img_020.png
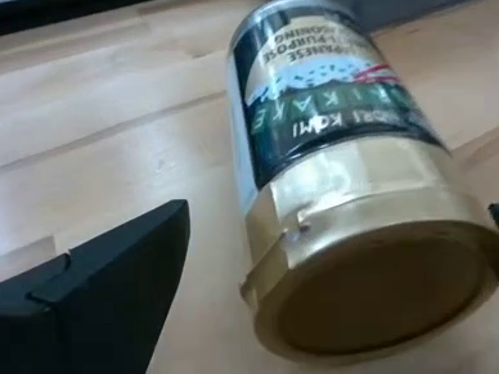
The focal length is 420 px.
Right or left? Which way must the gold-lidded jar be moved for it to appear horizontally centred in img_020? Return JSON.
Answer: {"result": "left"}
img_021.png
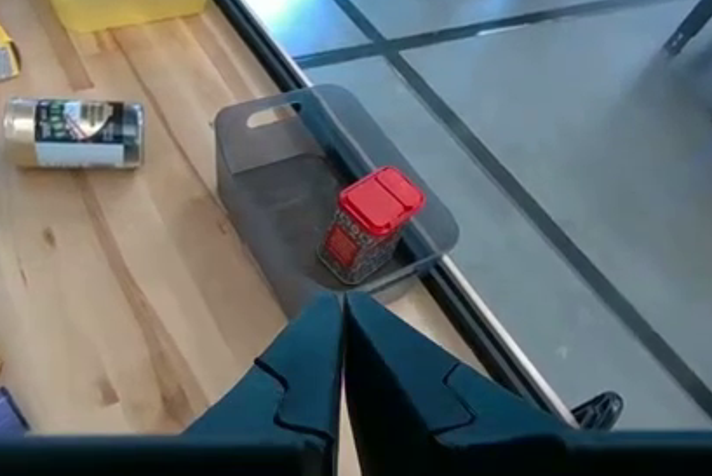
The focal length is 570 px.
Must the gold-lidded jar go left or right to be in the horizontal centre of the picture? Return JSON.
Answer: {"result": "right"}
